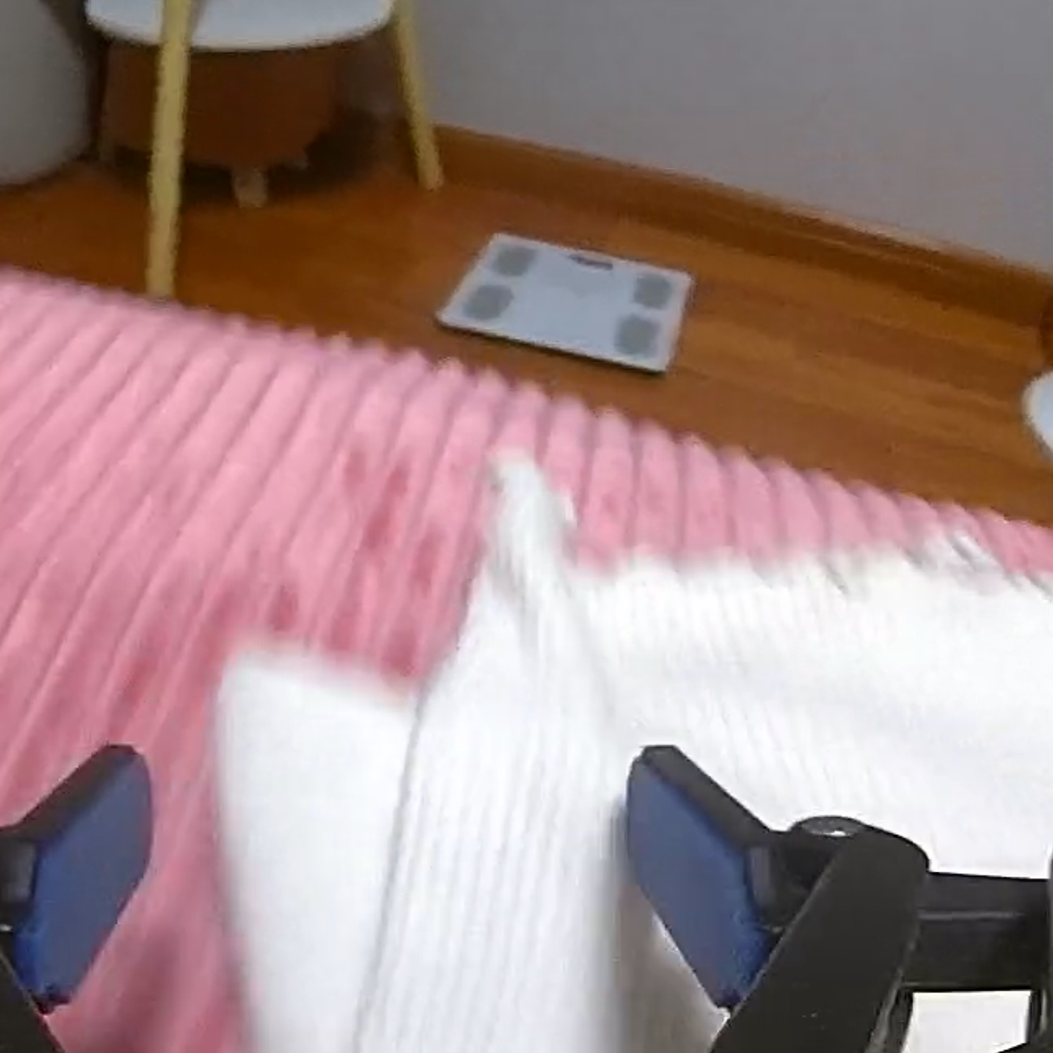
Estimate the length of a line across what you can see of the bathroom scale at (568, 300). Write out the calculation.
Actual size ≈ 26.9 cm
Edge pixels: (461, 277), (680, 325)
Apparent size = √((680 - 461)² + (325 - 277)²) = 224 px
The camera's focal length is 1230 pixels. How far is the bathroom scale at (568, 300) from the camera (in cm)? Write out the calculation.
Depth = focal length · actual size / apparent size = 1230 · 26.9 / 224 = 147.7 cm
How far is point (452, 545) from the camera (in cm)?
28.7
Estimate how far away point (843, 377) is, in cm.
135.7
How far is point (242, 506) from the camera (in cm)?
29.2
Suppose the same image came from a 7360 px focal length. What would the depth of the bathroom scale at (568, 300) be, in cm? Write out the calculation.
Depth = focal length · actual size / apparent size = 7360 · 26.9 / 224 = 883.9 cm
